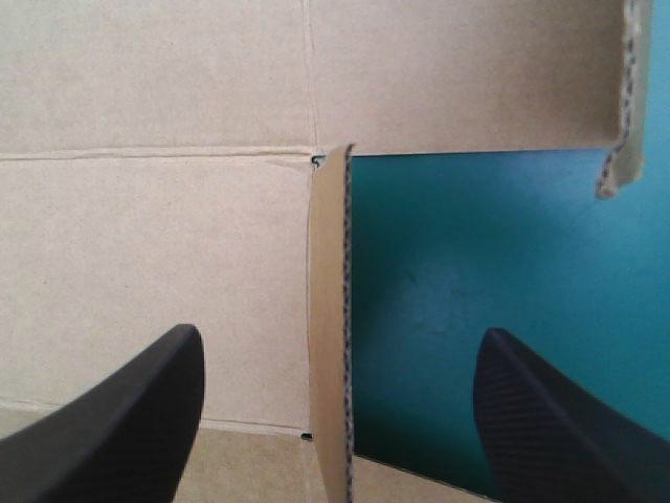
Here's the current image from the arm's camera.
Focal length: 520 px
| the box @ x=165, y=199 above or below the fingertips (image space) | above |
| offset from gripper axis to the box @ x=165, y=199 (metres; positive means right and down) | (-0.07, -0.01) |
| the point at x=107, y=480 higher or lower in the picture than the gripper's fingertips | lower |
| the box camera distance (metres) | 0.20 |
